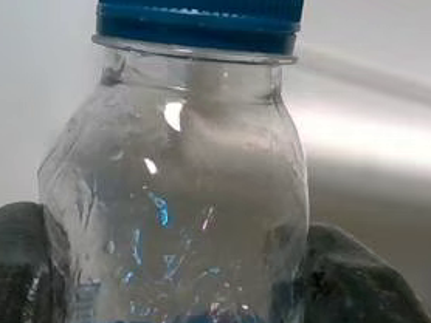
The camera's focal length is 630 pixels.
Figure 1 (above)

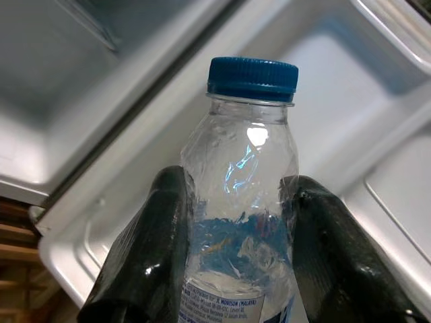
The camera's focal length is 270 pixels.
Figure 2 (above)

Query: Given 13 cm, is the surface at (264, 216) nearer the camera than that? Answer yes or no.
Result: yes
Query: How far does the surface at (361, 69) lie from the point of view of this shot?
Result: about 24.4 cm
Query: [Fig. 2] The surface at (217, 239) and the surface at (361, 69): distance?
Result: about 22.9 cm
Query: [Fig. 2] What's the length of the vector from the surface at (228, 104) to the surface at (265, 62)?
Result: about 1.7 cm
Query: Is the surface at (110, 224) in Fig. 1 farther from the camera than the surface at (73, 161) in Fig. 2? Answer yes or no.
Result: no
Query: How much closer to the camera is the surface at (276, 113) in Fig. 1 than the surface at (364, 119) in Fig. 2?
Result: 15.5 cm
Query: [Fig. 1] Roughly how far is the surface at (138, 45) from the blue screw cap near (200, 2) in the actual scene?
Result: about 1.1 cm
